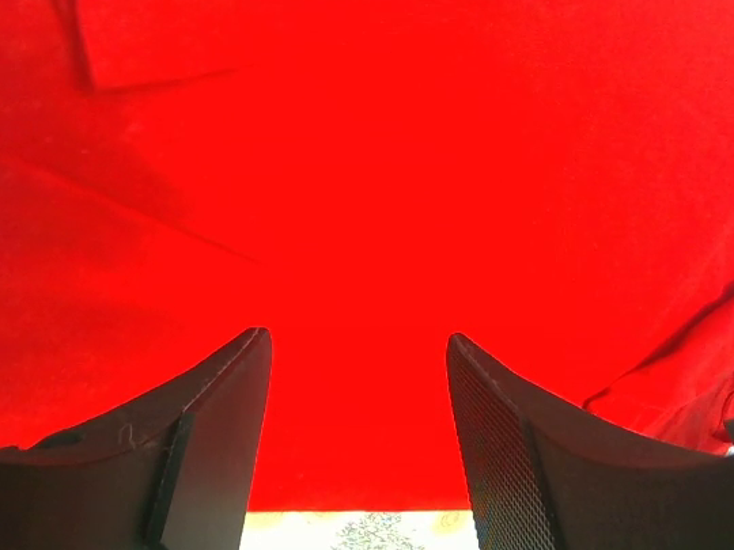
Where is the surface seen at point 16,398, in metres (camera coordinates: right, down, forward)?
(-0.119, 0.042, 0.177)

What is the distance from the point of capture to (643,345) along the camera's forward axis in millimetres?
350

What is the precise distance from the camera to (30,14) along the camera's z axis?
13.5cm

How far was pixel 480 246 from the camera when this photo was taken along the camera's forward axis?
0.245 meters

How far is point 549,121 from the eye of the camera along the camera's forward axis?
9.11 inches

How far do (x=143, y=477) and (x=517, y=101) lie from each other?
0.662 feet

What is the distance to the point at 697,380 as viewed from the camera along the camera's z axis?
0.371m

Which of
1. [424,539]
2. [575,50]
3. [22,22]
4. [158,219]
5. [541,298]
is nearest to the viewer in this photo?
[22,22]

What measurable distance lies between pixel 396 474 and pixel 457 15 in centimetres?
22.8

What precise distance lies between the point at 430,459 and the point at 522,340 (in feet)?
0.280

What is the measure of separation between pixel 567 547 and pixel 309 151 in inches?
6.00

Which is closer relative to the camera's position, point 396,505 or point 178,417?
point 178,417

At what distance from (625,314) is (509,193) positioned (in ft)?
0.462

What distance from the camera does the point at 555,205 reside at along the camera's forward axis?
0.256m

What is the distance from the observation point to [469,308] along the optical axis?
260 mm

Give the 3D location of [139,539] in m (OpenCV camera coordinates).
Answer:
(-0.028, 0.032, 0.064)

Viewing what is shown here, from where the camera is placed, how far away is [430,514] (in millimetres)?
331

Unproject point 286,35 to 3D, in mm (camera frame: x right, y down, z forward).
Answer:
(-25, -75, 166)

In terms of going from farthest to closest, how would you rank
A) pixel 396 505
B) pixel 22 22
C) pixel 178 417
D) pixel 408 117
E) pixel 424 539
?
1. pixel 424 539
2. pixel 396 505
3. pixel 408 117
4. pixel 22 22
5. pixel 178 417

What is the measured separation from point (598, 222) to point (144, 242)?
21.8cm

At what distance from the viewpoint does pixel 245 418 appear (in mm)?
119

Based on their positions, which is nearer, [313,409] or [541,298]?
[313,409]

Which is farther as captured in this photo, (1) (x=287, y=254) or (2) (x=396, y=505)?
(2) (x=396, y=505)
